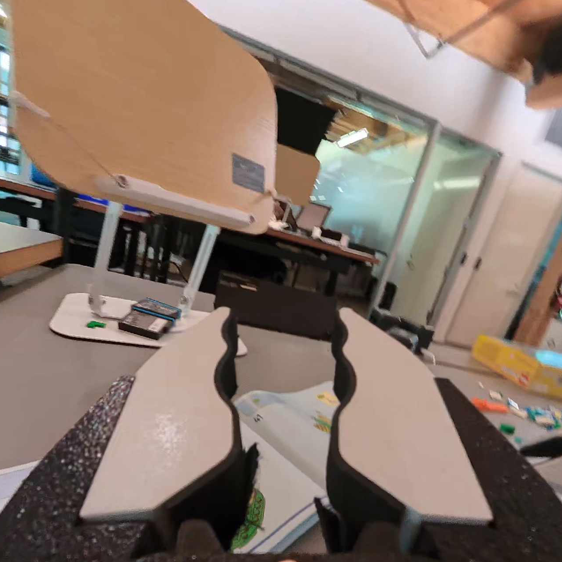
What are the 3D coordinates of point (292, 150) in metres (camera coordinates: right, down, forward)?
(0.052, -0.585, 1.780)

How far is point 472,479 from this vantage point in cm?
6.2

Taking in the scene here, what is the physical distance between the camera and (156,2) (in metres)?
0.425

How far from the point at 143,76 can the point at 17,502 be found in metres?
0.437

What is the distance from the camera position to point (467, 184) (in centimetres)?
479.8

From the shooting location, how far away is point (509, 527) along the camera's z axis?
0.176ft

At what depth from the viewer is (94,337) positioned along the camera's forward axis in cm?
37.6

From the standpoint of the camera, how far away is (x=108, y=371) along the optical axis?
0.323m

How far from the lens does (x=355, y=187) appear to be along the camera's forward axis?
430.7 cm

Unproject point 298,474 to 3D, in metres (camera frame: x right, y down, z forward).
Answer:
(0.011, 0.134, 0.227)

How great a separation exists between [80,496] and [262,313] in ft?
2.113

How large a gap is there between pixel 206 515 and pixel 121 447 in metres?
0.022

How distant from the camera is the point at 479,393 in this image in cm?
58.0

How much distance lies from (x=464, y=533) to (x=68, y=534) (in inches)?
2.60

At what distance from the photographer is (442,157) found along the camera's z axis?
15.255 ft

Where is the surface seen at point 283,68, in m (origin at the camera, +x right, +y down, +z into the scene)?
(0.016, -2.060, 3.943)

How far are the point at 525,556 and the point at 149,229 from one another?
1.976 metres
